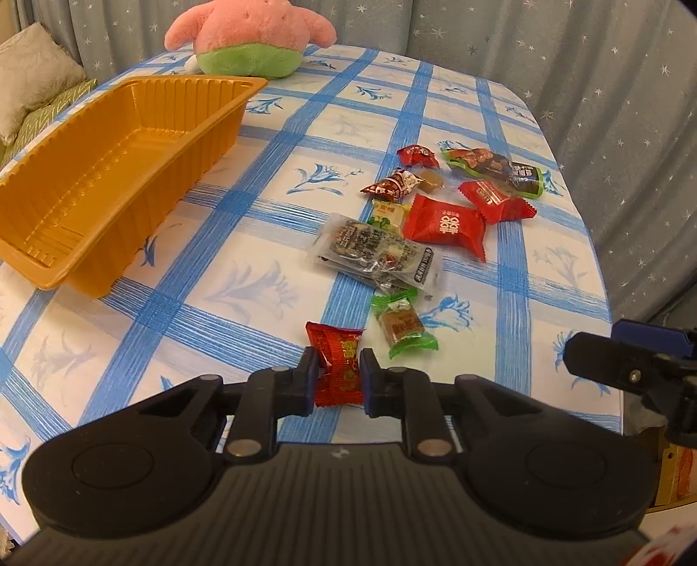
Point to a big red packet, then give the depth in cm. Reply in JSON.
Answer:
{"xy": [444, 224], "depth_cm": 22.6}

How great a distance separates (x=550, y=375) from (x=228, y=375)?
206mm

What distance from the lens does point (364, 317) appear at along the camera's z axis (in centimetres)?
19.9

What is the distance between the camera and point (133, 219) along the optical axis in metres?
0.182

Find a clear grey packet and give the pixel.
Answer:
(373, 254)

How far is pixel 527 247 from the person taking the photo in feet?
0.817

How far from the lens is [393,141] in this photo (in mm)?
320

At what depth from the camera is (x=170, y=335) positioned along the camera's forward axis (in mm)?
178

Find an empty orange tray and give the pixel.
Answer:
(196,143)

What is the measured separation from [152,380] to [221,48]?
15.53 inches

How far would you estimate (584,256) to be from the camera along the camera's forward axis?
0.823 feet

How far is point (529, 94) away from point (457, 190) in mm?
526

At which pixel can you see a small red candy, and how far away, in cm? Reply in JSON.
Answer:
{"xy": [338, 348], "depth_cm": 16.1}

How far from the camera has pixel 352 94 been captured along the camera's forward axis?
392 mm

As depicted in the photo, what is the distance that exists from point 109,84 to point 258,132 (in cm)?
44.5

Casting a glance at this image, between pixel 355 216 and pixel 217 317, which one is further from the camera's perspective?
pixel 355 216

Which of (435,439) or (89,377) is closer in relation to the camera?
(435,439)

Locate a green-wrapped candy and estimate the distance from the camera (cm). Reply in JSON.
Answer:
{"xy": [403, 324], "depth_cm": 18.2}

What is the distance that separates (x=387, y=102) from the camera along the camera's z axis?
15.16 inches

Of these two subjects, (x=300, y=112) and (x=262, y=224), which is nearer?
(x=262, y=224)

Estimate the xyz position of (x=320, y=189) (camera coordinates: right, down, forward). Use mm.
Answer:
(-16, -73, 268)

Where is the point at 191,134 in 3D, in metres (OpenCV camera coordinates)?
(-0.107, -0.102, 0.201)
